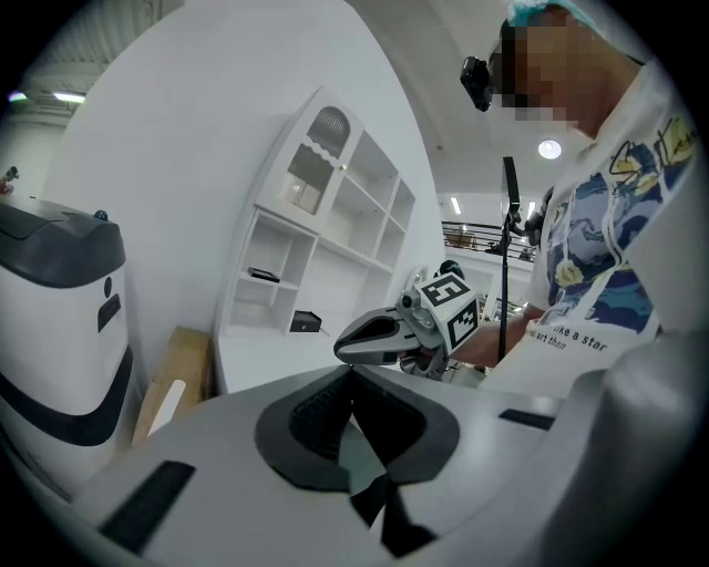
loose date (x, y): not in the image
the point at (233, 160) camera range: 55.3 cm
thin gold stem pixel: not in view
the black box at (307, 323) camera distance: 88.5 cm
